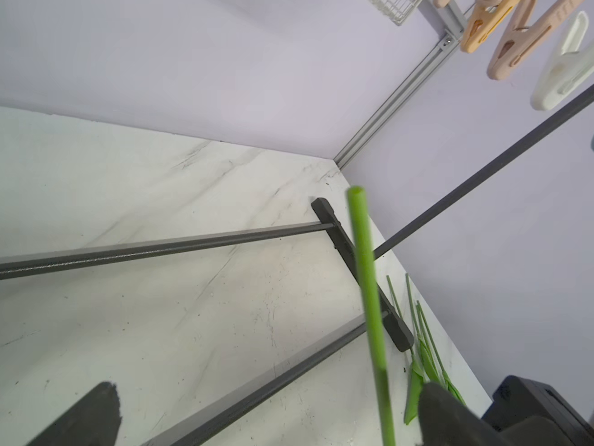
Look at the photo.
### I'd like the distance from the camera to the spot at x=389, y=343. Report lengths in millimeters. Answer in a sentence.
The depth of the spot at x=389, y=343 is 554mm.

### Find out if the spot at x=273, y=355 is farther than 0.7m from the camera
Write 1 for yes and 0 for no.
0

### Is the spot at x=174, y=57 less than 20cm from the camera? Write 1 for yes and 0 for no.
0

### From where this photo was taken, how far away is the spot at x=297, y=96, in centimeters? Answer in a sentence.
The spot at x=297, y=96 has a depth from the camera of 63.1cm.

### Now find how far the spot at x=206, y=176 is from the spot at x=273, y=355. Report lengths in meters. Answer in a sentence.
The distance separating the spot at x=273, y=355 and the spot at x=206, y=176 is roughly 0.284m.

